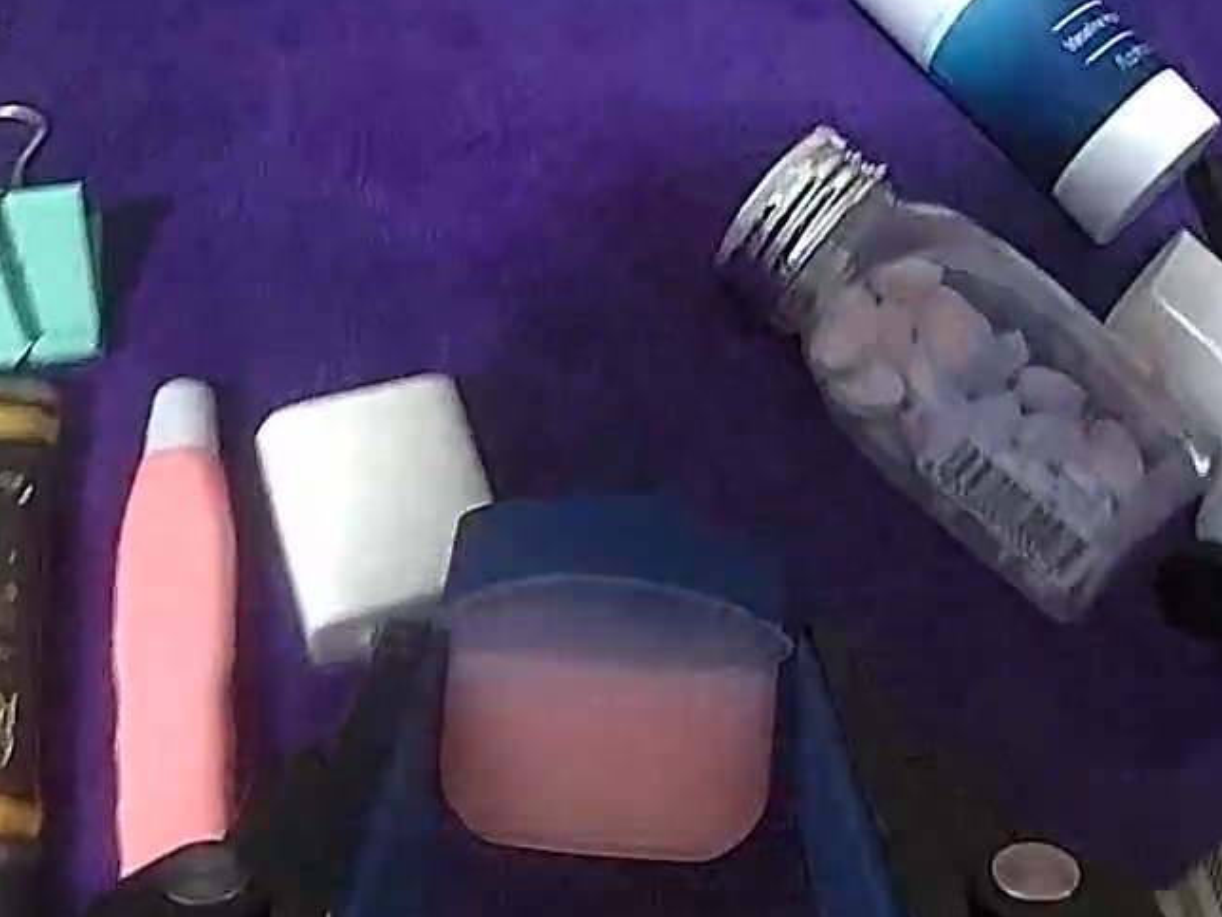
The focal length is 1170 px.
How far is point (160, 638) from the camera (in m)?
0.139
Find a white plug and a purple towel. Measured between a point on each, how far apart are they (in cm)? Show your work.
White plug: pixel (370, 509), depth ≈ 13.9 cm
Purple towel: pixel (441, 23), depth ≈ 21.3 cm
Difference across the image ≈ 8.1 cm
Depth difference = 21.3 − 13.9 = 7.4 cm
Straight-line distance = √(difference across the image² + depth difference²) = √(8.1² + 7.4²) = 11.0 cm
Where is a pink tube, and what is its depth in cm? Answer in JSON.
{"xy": [173, 612], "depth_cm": 14.1}
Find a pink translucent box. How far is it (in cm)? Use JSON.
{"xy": [602, 728], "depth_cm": 10.9}
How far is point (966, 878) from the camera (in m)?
0.078
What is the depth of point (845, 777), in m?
0.093
